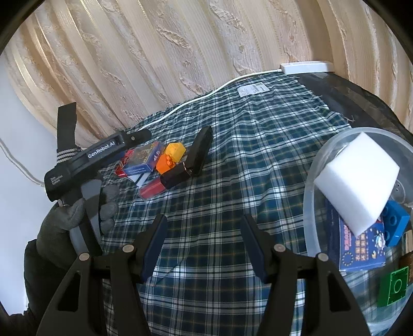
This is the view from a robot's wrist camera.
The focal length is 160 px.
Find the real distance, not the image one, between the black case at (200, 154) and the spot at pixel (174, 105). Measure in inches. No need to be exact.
14 in
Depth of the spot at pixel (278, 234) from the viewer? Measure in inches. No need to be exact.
5 in
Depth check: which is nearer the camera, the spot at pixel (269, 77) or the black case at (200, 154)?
the black case at (200, 154)
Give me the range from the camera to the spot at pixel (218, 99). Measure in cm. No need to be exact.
39 cm
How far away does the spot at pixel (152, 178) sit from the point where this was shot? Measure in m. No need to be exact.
0.29 m
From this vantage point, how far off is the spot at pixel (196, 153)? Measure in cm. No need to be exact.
23 cm
